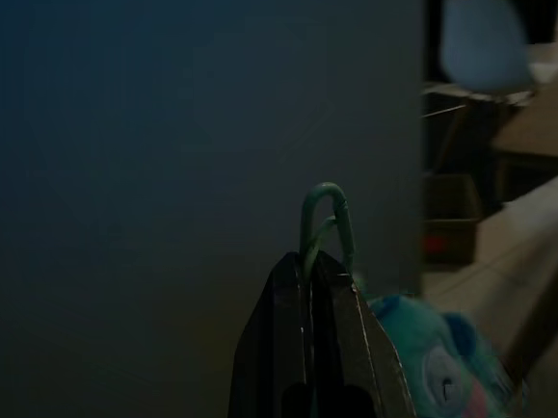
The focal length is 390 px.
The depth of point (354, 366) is 0.068 metres.
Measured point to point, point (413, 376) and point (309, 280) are 0.046 metres apart.
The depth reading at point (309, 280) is 0.097 metres.
